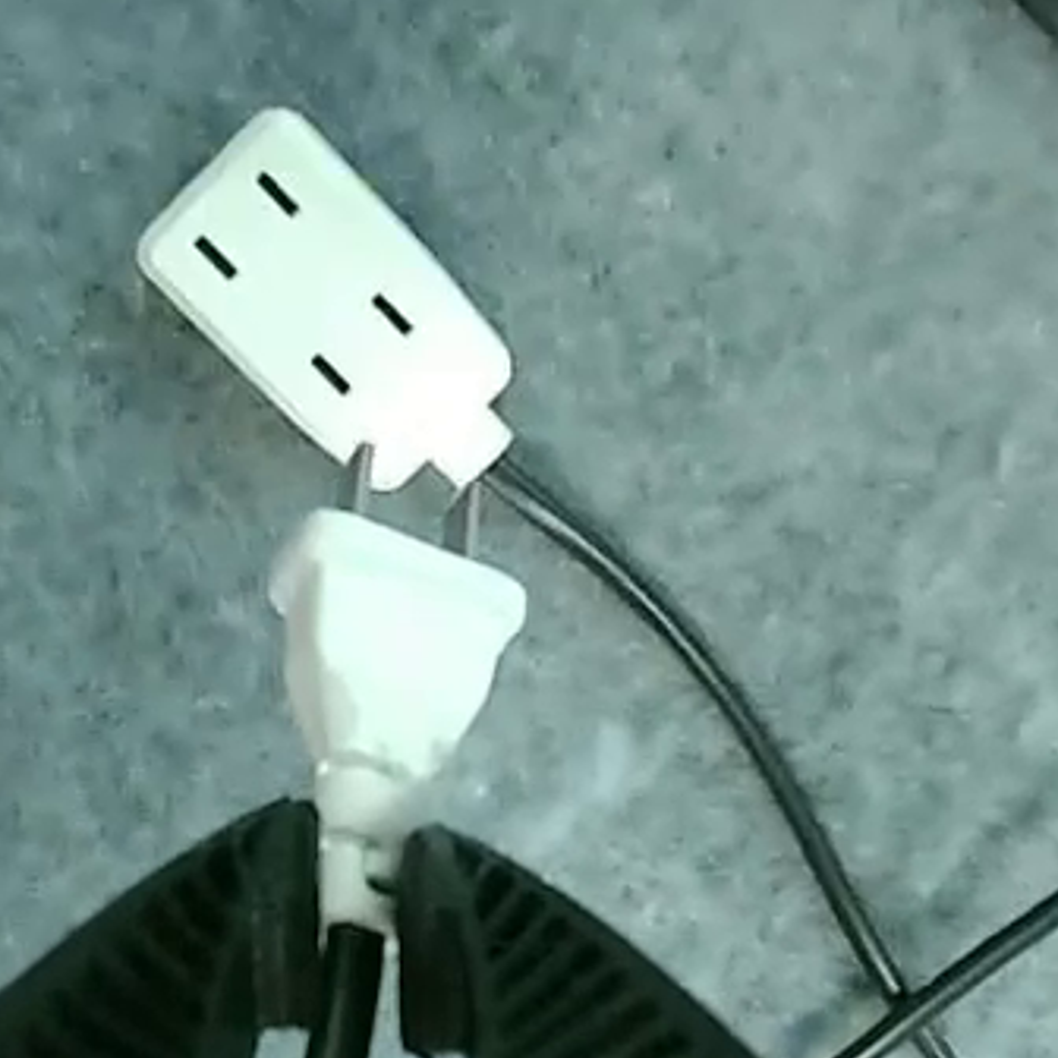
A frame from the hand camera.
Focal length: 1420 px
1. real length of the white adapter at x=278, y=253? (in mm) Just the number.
56
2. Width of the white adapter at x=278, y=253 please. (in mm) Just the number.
29
